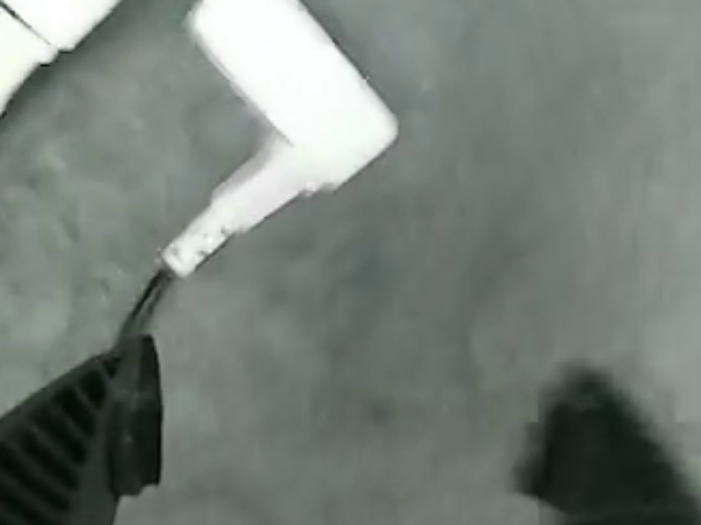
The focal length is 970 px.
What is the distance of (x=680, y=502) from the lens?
0.10 metres

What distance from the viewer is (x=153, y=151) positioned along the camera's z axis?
0.22 metres

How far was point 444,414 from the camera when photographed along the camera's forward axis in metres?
0.26

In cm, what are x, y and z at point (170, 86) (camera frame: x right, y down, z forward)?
(-4.1, -4.1, 22.0)

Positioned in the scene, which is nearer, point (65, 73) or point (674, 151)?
point (65, 73)

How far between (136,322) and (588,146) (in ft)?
0.43

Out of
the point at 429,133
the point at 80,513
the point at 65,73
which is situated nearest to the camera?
the point at 80,513

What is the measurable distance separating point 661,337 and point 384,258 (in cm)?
9.0

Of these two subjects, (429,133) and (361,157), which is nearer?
(361,157)

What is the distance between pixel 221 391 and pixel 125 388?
0.387 feet

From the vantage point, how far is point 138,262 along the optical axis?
221 mm

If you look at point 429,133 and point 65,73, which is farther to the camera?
point 429,133

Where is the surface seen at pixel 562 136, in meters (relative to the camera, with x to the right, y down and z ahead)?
(0.056, -0.034, 0.268)

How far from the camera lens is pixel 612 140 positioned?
0.28m

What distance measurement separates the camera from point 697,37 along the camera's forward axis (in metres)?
0.28

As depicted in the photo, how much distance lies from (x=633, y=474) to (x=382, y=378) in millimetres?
147

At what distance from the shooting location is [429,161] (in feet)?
0.82

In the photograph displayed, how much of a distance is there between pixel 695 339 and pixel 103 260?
0.566 feet

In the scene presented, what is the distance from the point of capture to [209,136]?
22.5 cm

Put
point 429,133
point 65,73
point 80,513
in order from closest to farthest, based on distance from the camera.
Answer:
point 80,513 < point 65,73 < point 429,133

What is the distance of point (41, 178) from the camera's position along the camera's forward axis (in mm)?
210

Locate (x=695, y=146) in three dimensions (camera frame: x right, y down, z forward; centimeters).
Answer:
(9.5, -3.3, 28.7)
